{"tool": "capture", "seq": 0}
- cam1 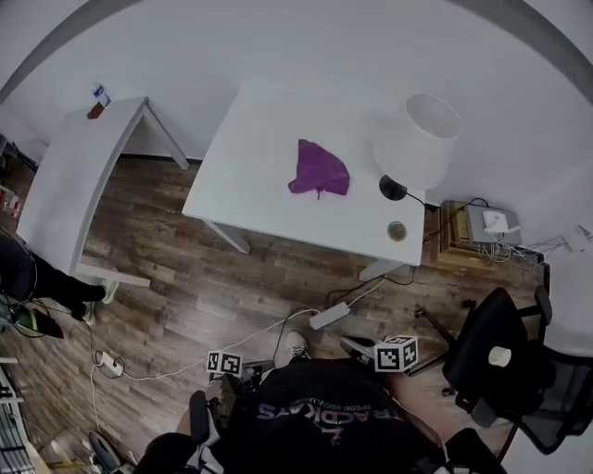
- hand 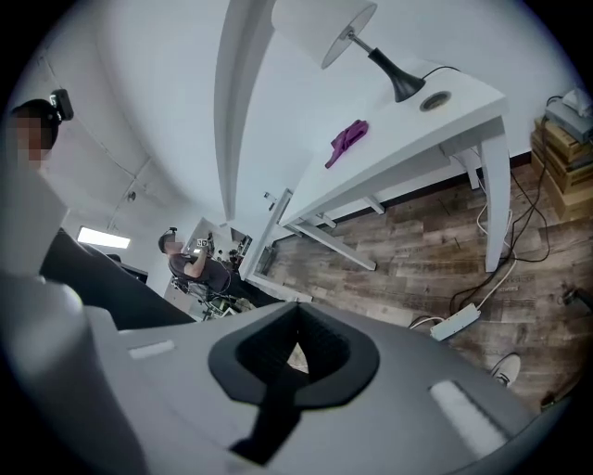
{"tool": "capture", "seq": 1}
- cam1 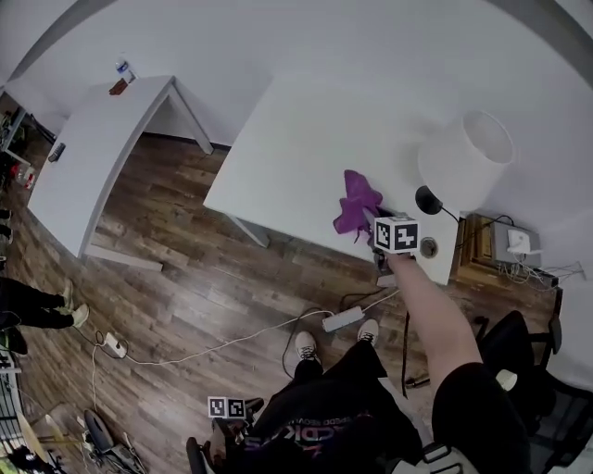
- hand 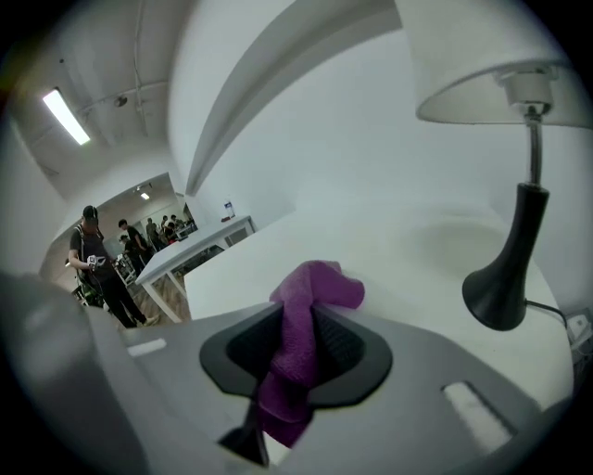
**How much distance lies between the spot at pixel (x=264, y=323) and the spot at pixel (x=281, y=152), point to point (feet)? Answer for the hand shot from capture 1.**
2.3 ft

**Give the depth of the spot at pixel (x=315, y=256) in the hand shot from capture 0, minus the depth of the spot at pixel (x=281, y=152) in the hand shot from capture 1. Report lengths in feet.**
3.6 ft

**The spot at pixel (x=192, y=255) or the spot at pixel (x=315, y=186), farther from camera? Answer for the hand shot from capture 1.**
the spot at pixel (x=192, y=255)

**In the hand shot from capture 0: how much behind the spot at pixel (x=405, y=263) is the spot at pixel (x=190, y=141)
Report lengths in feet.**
0.7 ft

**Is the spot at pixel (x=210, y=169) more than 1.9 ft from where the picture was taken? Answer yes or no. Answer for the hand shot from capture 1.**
yes

